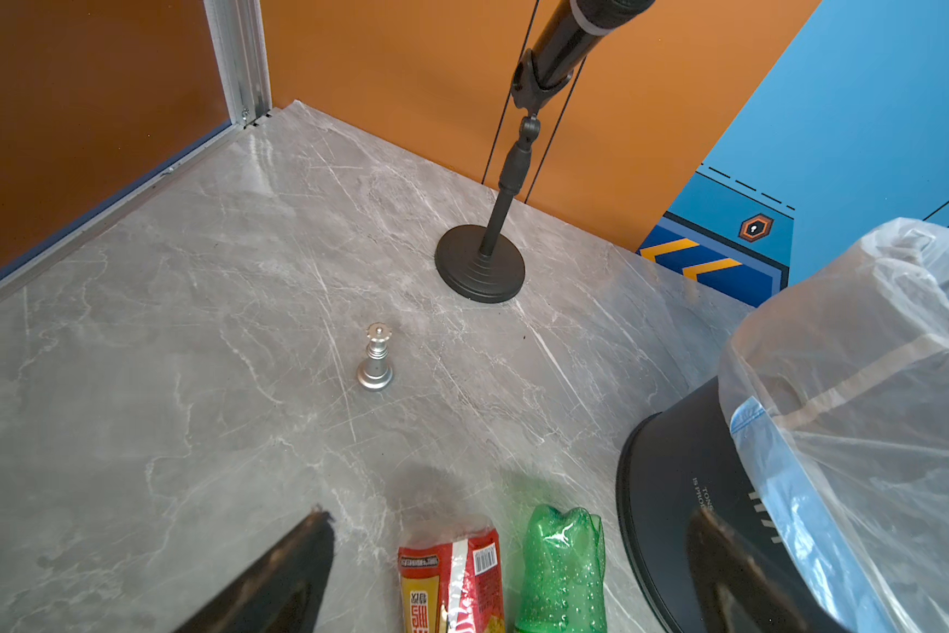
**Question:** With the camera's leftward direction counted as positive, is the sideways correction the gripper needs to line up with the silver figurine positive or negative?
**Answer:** Positive

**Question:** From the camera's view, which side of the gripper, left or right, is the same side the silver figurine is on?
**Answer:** Left

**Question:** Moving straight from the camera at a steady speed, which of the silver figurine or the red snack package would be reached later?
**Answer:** The silver figurine

